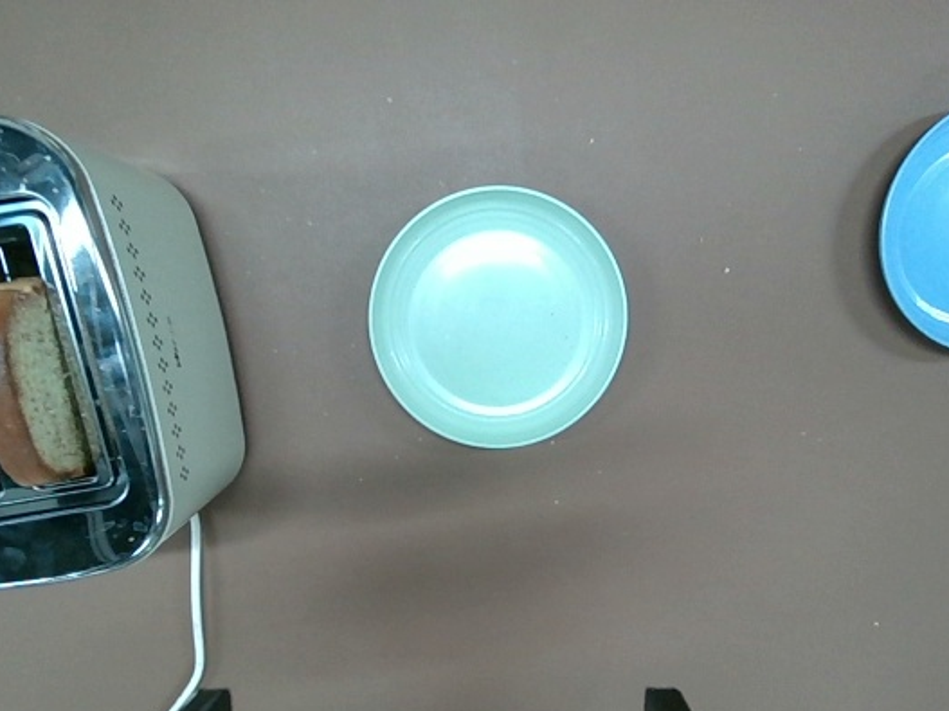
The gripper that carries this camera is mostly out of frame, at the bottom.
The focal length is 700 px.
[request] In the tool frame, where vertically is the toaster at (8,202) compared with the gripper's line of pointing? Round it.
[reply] Up: 17cm.
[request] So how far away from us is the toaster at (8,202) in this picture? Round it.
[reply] ~35cm.
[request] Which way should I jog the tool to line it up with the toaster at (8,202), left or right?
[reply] Left.
